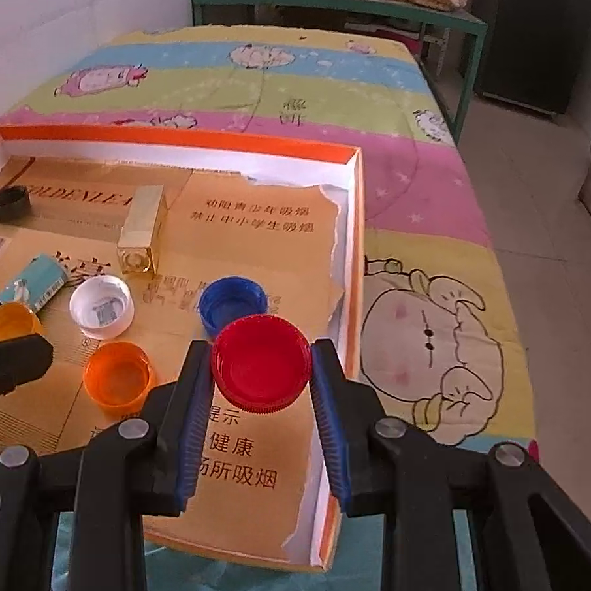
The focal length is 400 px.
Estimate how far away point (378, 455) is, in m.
0.074
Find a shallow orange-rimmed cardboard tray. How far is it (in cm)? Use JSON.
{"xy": [262, 506], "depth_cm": 12.6}
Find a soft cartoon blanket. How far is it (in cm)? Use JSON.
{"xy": [443, 358], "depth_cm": 17.4}
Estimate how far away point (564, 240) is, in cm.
101.2
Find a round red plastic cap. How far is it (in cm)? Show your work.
Position in the image: (262, 358)
Opposite edges: (261, 315), (261, 413)
Size in the image = 413 - 315 = 98 px
Real size ~ 3.1 cm
Distance from the camera = focal length * real size / size in the image = 400 * 3.1 / 98 = 12.7 cm
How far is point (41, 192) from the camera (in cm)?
25.7
